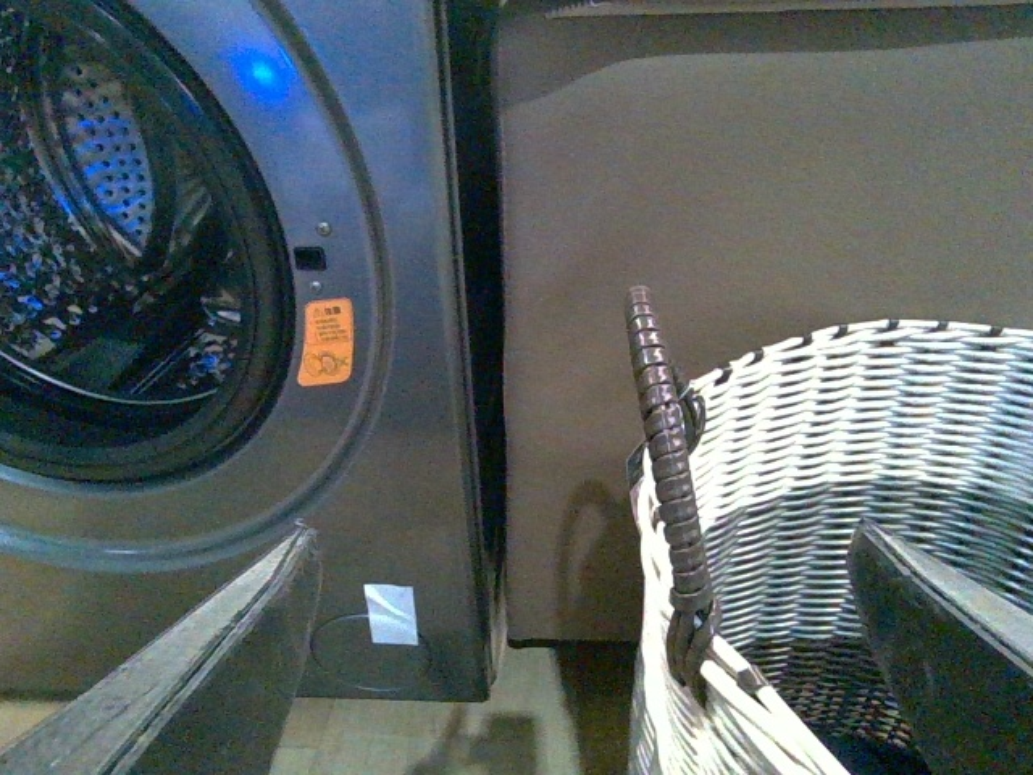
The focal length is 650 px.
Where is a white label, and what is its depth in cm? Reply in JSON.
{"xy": [389, 604], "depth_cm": 53.0}
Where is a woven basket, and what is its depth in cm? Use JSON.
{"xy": [894, 423], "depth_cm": 43.5}
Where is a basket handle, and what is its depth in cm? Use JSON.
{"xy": [694, 622], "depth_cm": 18.6}
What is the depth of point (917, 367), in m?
0.415
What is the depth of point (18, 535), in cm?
51.7
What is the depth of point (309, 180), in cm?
36.1
